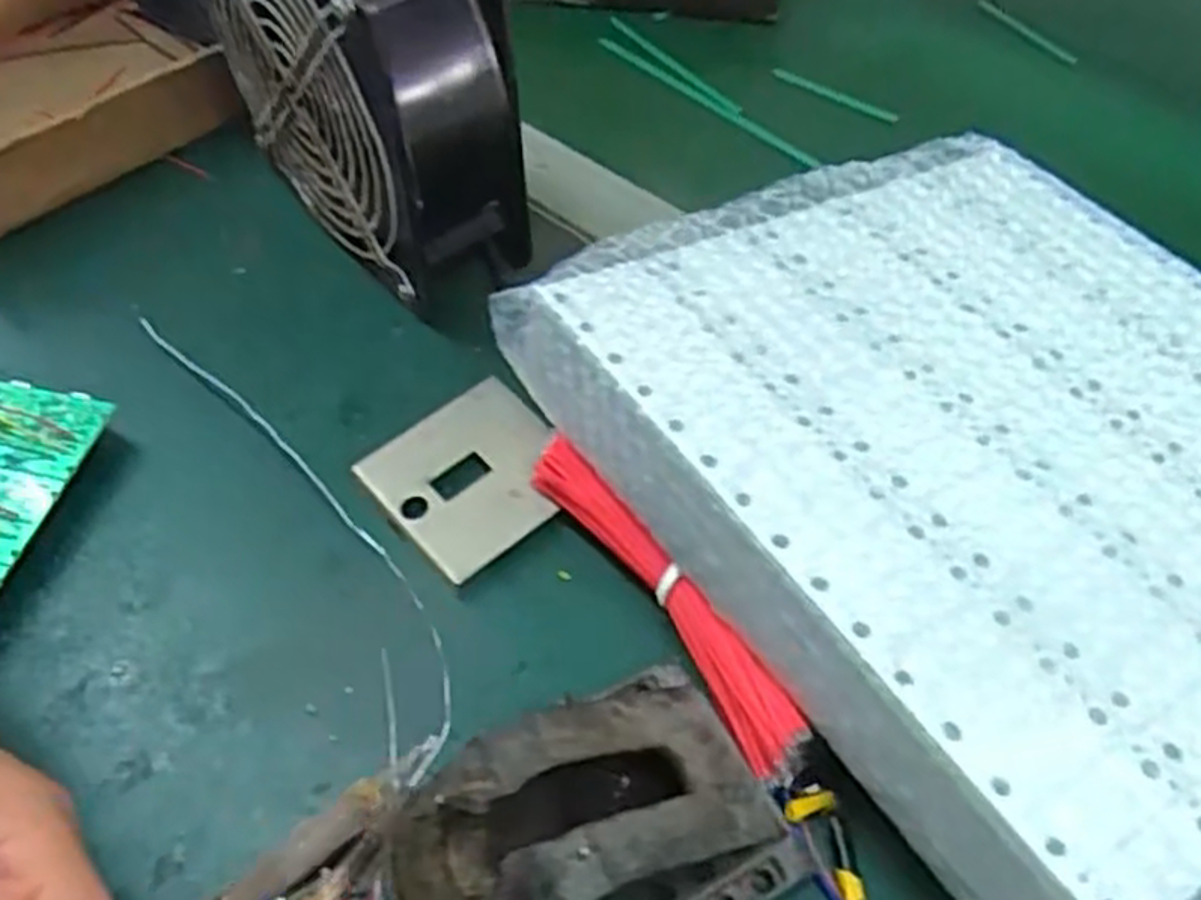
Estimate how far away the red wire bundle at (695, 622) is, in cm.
32.3
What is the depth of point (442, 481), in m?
0.37
